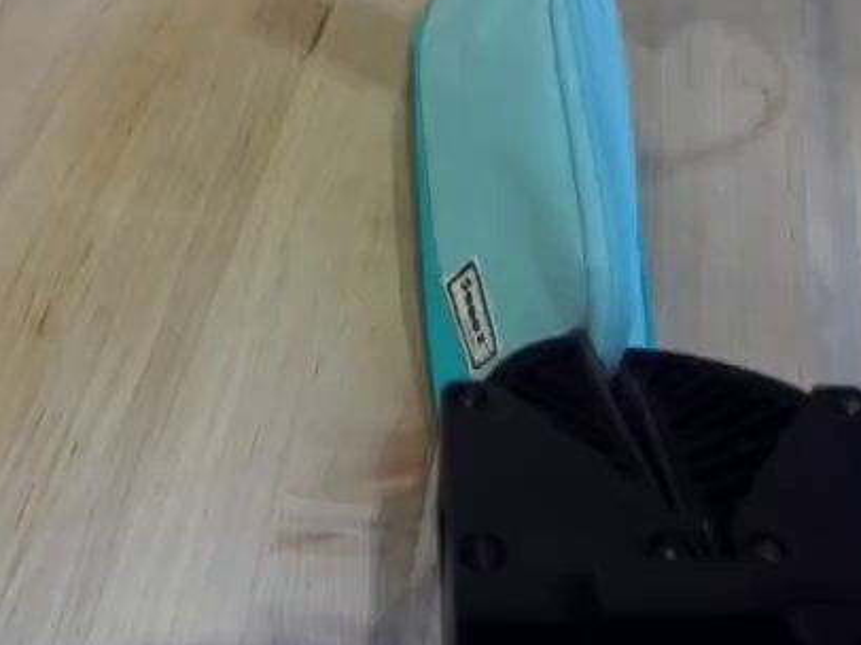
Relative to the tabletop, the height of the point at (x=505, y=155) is 0.084 metres.
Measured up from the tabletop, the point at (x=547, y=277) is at 0.091 metres.
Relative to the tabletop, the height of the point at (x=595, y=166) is 0.109 metres.
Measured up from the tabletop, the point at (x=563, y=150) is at 0.104 metres.
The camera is 0.261 metres above the tabletop.
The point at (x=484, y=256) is 0.068 metres above the tabletop.
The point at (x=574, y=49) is 0.110 metres above the tabletop.
